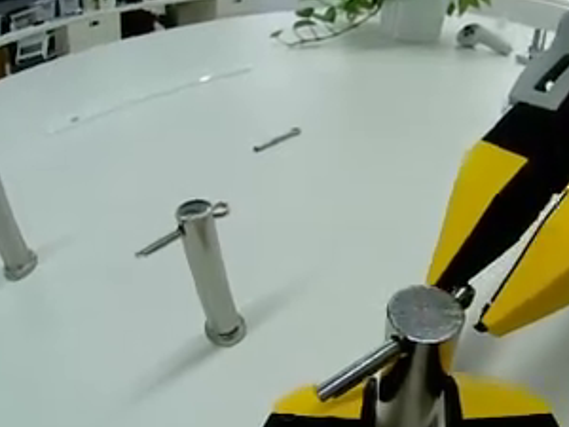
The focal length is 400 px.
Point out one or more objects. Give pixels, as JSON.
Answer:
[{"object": "cotter", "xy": [357, 371]}]

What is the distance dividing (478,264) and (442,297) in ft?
0.052

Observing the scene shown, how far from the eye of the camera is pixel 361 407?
90 millimetres

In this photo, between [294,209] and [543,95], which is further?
[294,209]

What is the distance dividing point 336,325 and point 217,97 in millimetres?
344

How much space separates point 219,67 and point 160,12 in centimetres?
361.1

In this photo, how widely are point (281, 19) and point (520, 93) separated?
104.1 cm

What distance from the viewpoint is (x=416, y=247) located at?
0.699 feet

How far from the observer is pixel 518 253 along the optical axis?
20.1cm

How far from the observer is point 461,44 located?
757 mm

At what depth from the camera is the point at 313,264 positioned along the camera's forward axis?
207 mm

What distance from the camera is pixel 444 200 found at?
0.826 feet

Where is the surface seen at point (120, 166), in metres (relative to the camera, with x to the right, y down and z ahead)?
(-0.139, -0.037, 0.315)

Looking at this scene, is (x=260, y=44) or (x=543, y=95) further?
(x=260, y=44)

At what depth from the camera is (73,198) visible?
27.7 centimetres

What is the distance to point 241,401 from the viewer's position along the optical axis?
0.472ft

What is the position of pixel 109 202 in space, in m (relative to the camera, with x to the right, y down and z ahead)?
(-0.128, -0.007, 0.269)

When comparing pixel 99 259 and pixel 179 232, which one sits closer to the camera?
pixel 179 232
